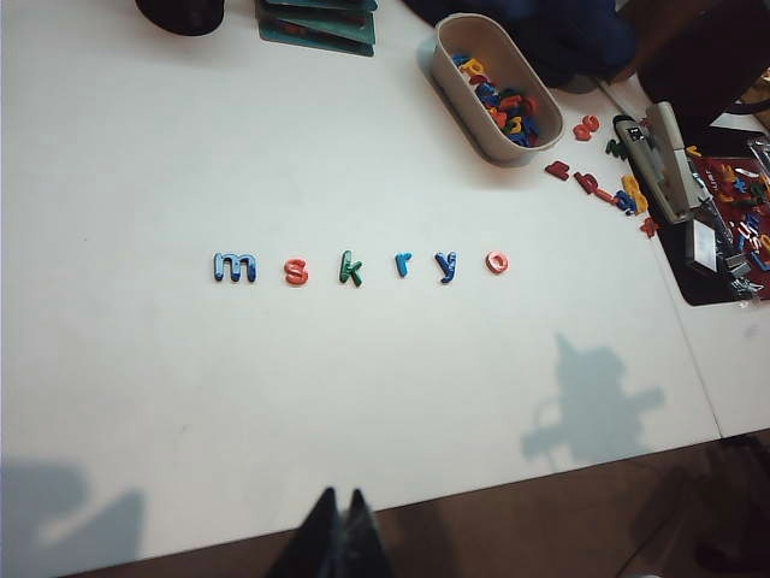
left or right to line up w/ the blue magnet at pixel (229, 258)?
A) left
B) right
A
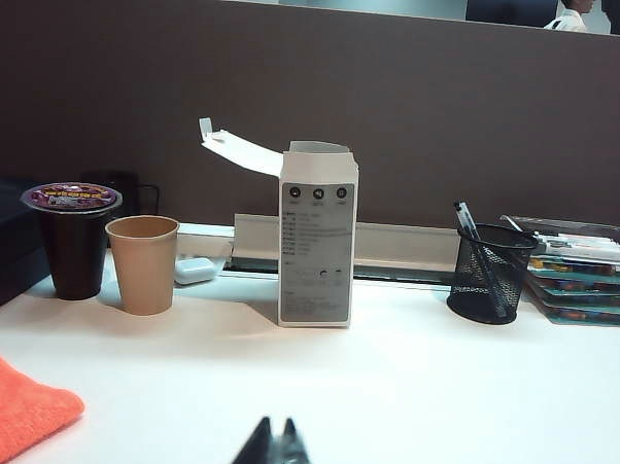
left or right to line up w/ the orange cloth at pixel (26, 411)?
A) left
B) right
A
